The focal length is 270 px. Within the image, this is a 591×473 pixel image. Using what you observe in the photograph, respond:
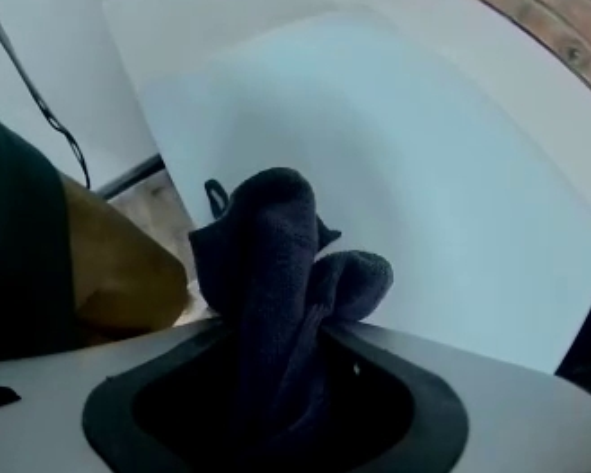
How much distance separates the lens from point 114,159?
78.0 cm

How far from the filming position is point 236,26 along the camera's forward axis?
0.928 feet

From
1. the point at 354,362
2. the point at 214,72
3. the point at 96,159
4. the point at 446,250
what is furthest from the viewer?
the point at 96,159

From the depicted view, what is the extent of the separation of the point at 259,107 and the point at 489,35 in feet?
1.359

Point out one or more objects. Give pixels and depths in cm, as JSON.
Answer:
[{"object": "white sheet", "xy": [410, 144], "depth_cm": 16.8}, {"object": "bunched cloth", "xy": [270, 249], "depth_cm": 9.6}]

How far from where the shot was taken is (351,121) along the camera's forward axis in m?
0.171

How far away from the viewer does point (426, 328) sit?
138mm

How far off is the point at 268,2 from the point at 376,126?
1.009 feet

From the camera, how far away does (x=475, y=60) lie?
0.910 ft

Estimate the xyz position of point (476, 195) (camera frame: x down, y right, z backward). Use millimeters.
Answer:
(-23, 119, -160)

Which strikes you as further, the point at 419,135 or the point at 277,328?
the point at 419,135

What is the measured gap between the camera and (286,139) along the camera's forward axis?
165mm

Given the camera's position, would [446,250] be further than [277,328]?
Yes

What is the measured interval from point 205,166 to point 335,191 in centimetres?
8.0

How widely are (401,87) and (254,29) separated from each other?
8.76 inches

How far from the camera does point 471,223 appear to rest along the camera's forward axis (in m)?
0.154

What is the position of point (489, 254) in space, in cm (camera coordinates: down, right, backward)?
(1.4, 11.7, -15.0)

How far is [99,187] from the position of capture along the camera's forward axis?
86.0cm
